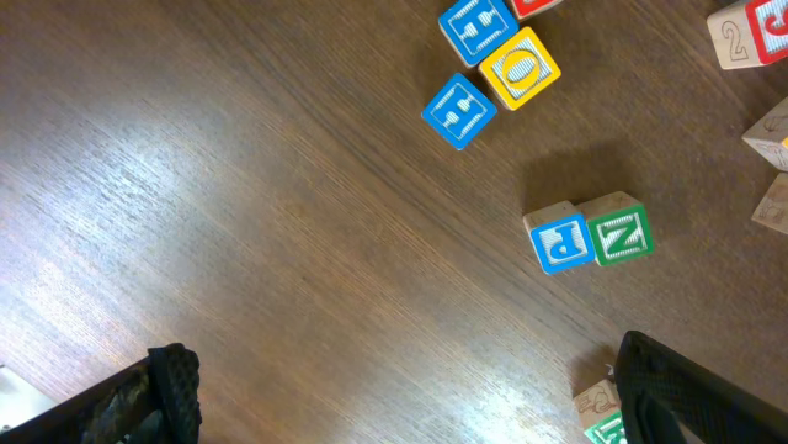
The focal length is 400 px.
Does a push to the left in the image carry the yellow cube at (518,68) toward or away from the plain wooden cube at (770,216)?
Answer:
away from
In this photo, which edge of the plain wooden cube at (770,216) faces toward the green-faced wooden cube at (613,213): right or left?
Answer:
left
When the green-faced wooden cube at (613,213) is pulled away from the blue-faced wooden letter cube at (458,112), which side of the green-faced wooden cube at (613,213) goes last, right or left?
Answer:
left
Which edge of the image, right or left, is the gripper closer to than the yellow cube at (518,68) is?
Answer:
left
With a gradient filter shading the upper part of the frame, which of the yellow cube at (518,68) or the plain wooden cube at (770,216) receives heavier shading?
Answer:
the yellow cube
